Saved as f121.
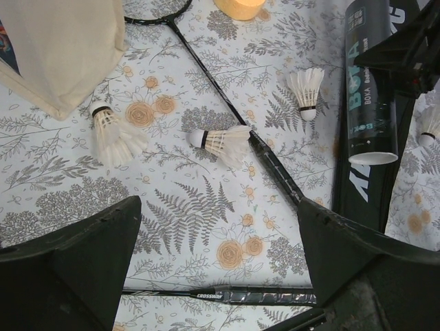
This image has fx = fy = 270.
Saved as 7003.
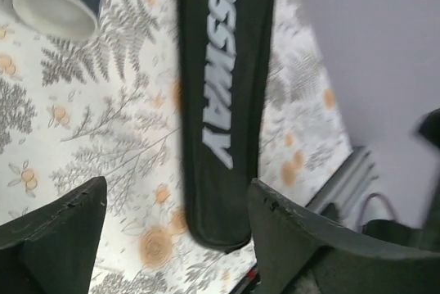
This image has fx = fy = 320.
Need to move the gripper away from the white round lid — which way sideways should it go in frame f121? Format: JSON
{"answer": "left"}
